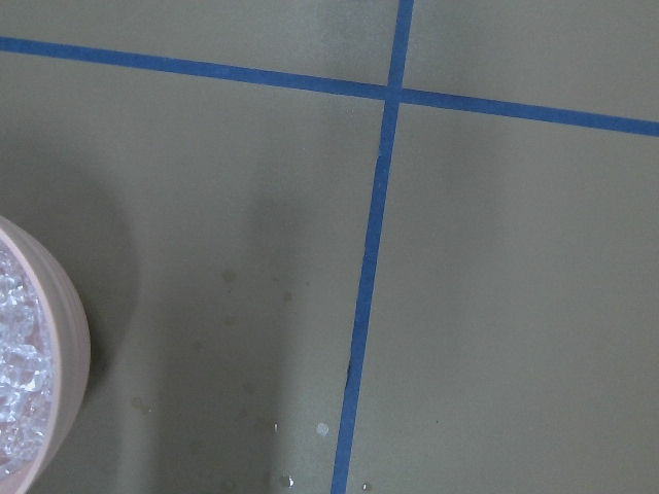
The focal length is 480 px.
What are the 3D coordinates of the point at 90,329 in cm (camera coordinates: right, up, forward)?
(-16.7, -5.8, 32.9)

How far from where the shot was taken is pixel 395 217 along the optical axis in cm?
33.1

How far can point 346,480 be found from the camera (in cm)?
32.6

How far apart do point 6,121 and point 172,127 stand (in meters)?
0.118

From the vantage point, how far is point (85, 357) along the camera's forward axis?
27.6 cm

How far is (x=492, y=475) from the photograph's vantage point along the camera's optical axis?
12.80 inches

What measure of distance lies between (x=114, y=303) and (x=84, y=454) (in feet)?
0.347

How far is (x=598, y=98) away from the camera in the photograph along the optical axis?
0.332 metres

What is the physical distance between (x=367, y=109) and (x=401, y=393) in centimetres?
19.9

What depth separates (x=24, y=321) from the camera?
0.293 metres

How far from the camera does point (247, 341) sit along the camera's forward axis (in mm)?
329

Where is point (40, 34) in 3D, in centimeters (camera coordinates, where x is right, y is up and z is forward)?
(-20.6, 15.0, 33.6)

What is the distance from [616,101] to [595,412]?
21.6 cm

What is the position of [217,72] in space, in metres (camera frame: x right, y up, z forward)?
(-0.079, 0.122, 0.334)

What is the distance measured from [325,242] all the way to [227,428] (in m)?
0.145

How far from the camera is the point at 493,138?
1.090 ft

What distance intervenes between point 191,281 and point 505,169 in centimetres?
23.2

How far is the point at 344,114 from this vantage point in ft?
1.093
